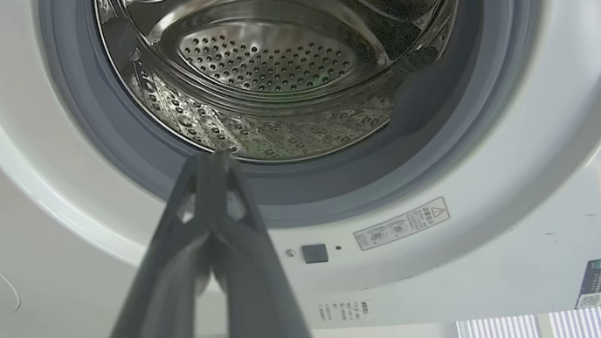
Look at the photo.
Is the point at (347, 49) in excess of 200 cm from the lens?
Nope
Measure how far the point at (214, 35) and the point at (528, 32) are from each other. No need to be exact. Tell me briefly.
About 50 cm, straight-line.
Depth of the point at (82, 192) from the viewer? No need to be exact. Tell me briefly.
Close to 39 cm.
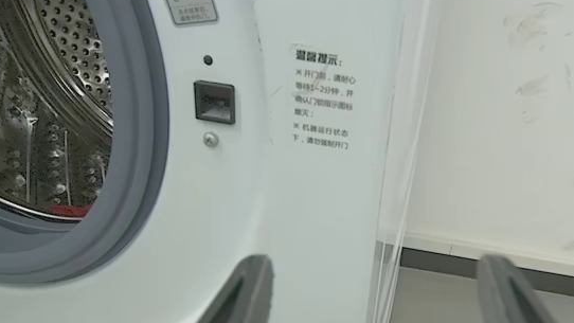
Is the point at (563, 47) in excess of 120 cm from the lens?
Nope
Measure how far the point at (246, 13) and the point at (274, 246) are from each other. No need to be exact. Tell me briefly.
About 13 cm, straight-line.
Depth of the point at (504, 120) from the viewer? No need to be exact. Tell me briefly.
Close to 84 cm.
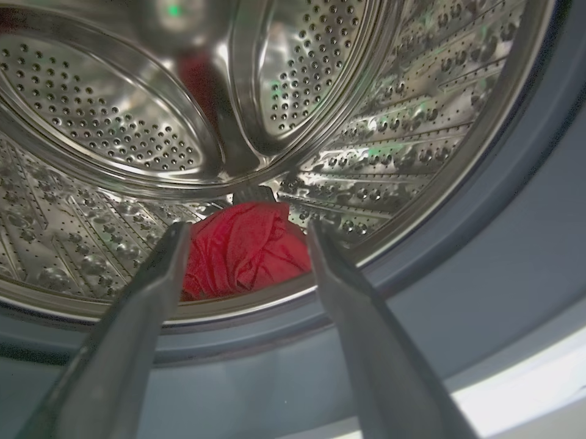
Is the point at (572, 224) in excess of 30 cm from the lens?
Nope
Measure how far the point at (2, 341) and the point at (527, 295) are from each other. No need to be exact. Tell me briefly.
About 26 cm, straight-line.
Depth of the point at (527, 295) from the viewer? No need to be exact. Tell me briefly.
Close to 16 cm.
